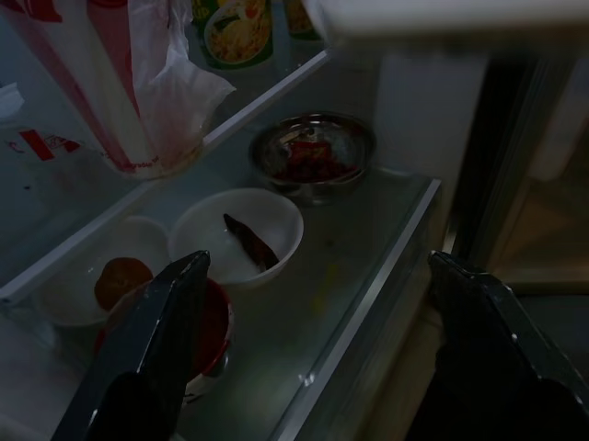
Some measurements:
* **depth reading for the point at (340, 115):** 0.574 meters
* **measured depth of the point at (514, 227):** 0.577 meters
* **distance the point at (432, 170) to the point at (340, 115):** 0.163 meters
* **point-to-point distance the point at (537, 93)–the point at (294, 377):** 0.417 meters
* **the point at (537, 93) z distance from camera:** 0.419 meters
